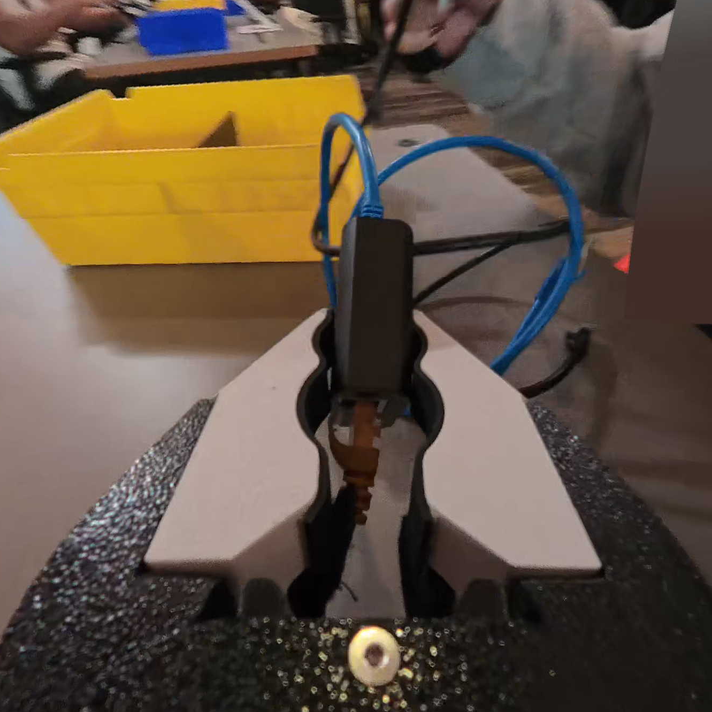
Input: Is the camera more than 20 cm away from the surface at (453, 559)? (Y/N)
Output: N.
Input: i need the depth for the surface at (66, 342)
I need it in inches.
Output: ~12.9 in.
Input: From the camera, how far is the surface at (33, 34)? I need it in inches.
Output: ~60.4 in.
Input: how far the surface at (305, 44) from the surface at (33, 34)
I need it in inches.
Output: ~36.9 in.
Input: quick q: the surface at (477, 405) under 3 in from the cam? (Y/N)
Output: N.
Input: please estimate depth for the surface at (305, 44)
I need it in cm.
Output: ~148.4 cm.
